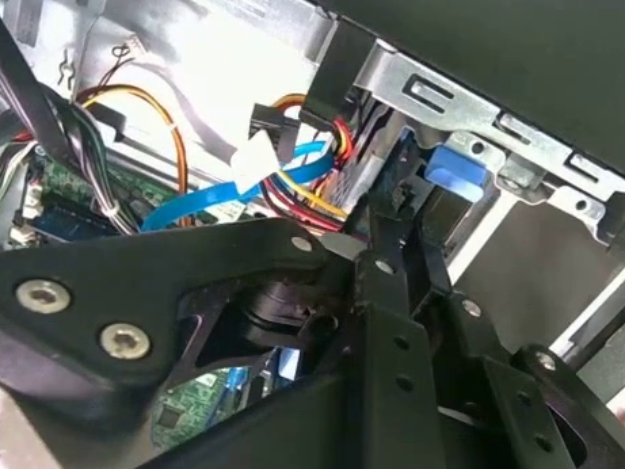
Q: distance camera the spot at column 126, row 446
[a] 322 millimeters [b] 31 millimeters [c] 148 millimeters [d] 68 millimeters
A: [d] 68 millimeters
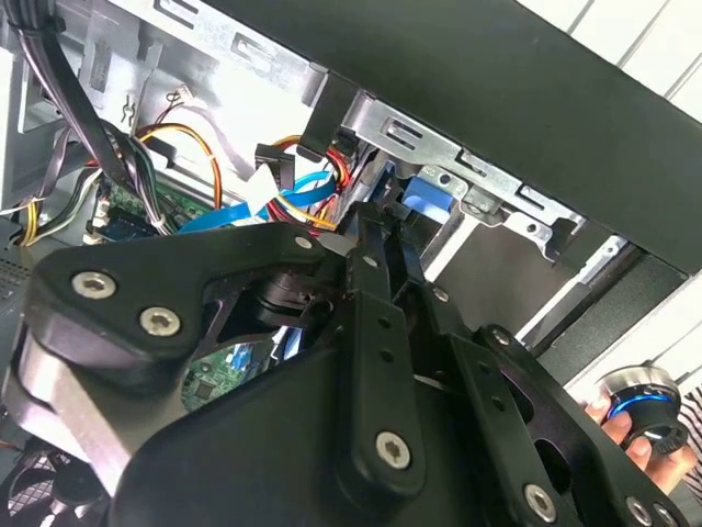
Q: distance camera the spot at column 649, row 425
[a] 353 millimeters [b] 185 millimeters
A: [a] 353 millimeters
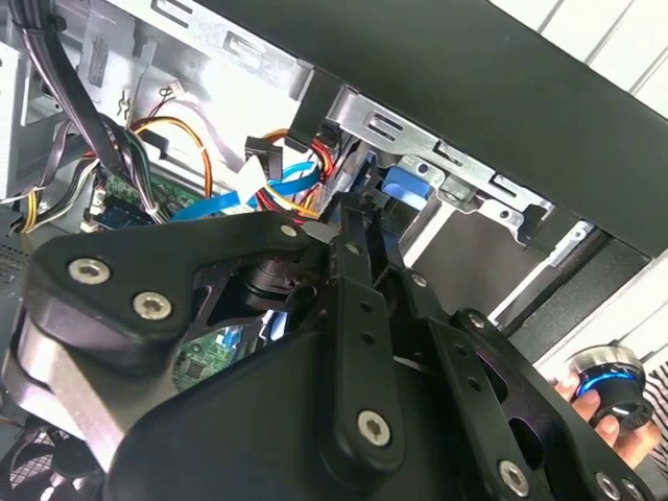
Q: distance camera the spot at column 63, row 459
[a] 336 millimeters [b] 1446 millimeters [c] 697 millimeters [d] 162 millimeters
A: [a] 336 millimeters
